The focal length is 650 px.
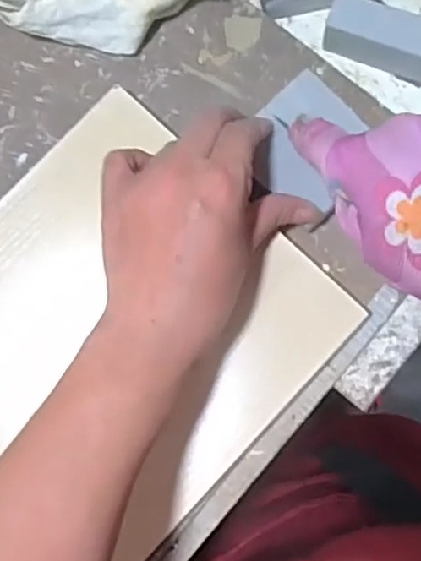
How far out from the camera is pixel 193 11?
401 mm

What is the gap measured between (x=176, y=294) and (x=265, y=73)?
0.560ft

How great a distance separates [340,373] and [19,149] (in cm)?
23.5

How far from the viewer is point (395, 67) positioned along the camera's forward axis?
15.49 inches

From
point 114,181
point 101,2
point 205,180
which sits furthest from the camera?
point 101,2

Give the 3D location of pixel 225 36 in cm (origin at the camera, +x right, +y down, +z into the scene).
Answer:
(0.9, -15.1, 39.8)

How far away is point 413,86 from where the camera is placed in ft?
1.319

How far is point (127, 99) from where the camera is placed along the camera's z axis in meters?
0.381

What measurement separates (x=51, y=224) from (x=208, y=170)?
12.1 centimetres

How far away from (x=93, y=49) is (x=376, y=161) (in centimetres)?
21.1

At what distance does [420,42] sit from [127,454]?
283mm

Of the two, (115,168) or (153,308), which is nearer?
(153,308)

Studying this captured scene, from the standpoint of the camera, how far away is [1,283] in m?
0.369

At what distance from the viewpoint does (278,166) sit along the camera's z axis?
363 millimetres

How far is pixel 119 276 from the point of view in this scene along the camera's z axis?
12.53 inches

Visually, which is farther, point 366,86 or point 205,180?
point 366,86

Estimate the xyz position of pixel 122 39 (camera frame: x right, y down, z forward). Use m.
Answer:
(-0.052, -0.144, 0.385)

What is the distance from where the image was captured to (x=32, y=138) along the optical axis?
39.7 cm

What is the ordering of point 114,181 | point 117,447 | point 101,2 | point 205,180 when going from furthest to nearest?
1. point 101,2
2. point 114,181
3. point 205,180
4. point 117,447

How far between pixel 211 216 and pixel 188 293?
37 millimetres

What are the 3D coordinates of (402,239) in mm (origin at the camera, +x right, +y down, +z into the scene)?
(78, -17, 260)

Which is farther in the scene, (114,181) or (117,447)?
(114,181)

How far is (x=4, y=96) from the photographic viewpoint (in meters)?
0.401
